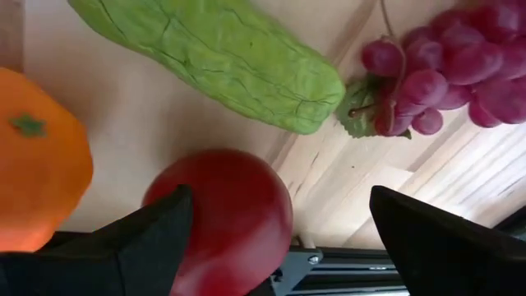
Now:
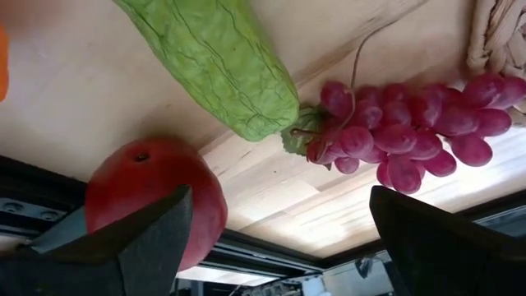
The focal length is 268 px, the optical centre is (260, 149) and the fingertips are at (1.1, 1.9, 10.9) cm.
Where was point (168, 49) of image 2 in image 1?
[194, 72]
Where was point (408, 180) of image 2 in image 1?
[515, 105]
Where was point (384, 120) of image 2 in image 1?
[447, 52]
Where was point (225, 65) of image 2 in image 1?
[249, 63]
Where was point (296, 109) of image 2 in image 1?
[339, 80]
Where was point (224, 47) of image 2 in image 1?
[241, 46]
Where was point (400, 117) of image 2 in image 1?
[467, 40]
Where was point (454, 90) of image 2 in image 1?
out of view
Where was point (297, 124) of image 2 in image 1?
[353, 104]
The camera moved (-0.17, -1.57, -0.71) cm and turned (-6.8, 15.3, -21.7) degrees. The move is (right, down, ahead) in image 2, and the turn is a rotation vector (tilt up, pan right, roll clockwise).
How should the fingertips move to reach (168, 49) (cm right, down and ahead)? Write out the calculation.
Same point in image 1: (194, 72)
Lens distortion: small
Without the rotation = (194, 72) rotated by (6.8, -15.3, 21.7) degrees = (153, -9)
Disparity in y = -9 - 49 = -58 px
Pixels from centre = -9 - 149 = -158 px
Depth = (focal length · move down - pixels from centre · move ahead) / disparity = (268 · (-1.57) - (-158) · (-0.71)) / (-58) = (-420.76 - 112.18) / (-58) = -532.94 / (-58) = 9.2 cm
Right of the camera = (x - centre x) · depth / focal length = (168 - 260) · 9.2 / 268 = -3.2 cm
Down from the camera = (y - centre y) · depth / focal length = (49 - 149) · 9.2 / 268 = -3.4 cm
Offset = (right, down, depth) - fingertips = (-3.2, -3.4, 9.2) - (1.1, 1.9, 10.9) = (-4.3, -5.3, -1.7) cm
If I closed now, would that point be between the fingertips? no
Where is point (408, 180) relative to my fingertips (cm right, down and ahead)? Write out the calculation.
Same point in image 1: (515, 105)
Lens distortion: small
Without the rotation = (515, 105) rotated by (6.8, -15.3, 21.7) degrees = (410, 153)
Disparity in y = 153 - 180 = -27 px
Pixels from centre = 153 - 149 = 4 px
Depth = (focal length · move down - pixels from centre · move ahead) / disparity = (268 · (-1.57) - 4 · (-0.71)) / (-27) = (-420.76 - (-2.84)) / (-27) = -417.92 / (-27) = 15.5 cm
Right of the camera = (x - centre x) · depth / focal length = (408 - 260) · 15.5 / 268 = 8.6 cm
Down from the camera = (y - centre y) · depth / focal length = (180 - 149) · 15.5 / 268 = 1.8 cm
Offset = (right, down, depth) - fingertips = (8.6, 1.8, 15.5) - (1.1, 1.9, 10.9) = (7.5, -0.1, 4.6) cm
If I closed now, would that point be between the fingertips? no
